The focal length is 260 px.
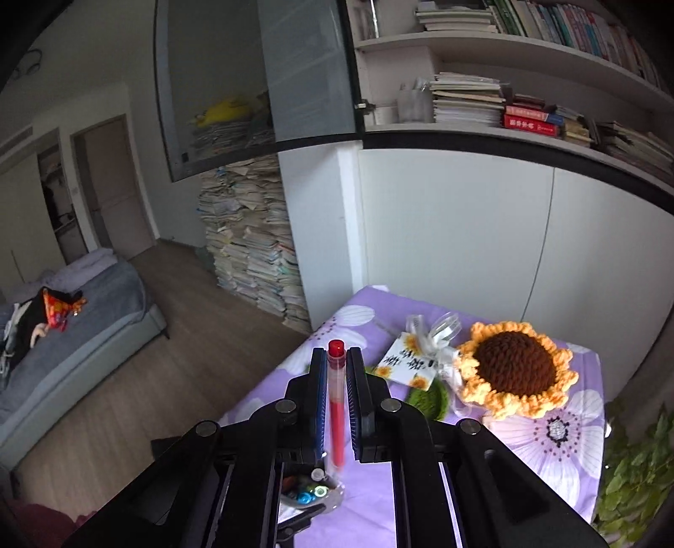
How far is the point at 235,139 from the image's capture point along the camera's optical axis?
0.383m

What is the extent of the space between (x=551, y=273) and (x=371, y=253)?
21.71 inches

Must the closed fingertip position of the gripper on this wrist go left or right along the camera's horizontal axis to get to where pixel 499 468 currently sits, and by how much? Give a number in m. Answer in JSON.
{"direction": "right", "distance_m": 0.044}

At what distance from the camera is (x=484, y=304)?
66.6cm

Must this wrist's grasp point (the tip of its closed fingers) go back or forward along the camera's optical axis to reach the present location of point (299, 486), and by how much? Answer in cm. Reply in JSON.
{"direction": "forward", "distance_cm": 5.6}

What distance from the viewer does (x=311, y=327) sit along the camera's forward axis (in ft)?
4.067

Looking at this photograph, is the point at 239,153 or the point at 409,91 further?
the point at 409,91

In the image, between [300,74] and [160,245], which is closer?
[300,74]

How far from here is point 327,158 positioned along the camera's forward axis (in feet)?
2.141

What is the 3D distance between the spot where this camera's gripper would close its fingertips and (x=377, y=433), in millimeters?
58

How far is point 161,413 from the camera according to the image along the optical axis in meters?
0.897

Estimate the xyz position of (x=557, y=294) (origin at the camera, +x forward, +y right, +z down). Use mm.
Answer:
(507, 597, 16)

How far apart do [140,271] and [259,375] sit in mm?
2321

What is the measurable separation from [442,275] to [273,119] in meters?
0.598

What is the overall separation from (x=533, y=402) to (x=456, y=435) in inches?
11.96

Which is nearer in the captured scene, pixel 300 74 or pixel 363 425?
pixel 363 425

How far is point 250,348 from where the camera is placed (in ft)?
4.046

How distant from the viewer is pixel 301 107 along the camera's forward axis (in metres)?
0.467

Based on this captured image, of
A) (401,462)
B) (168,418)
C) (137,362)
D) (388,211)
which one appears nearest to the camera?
(401,462)

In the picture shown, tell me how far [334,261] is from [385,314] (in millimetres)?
357

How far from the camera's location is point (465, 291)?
27.10 inches

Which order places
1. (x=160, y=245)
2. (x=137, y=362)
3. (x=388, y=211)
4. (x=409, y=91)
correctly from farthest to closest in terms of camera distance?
1. (x=160, y=245)
2. (x=137, y=362)
3. (x=388, y=211)
4. (x=409, y=91)

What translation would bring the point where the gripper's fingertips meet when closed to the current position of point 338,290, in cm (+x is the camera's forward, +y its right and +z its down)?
(77.5, 1.1, -2.9)

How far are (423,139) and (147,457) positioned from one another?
4.881 feet

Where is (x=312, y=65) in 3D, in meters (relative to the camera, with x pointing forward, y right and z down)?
(0.448, -0.055, -0.531)

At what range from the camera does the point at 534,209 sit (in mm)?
459

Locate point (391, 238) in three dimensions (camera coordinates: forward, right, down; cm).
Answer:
(74.8, 16.6, -14.7)
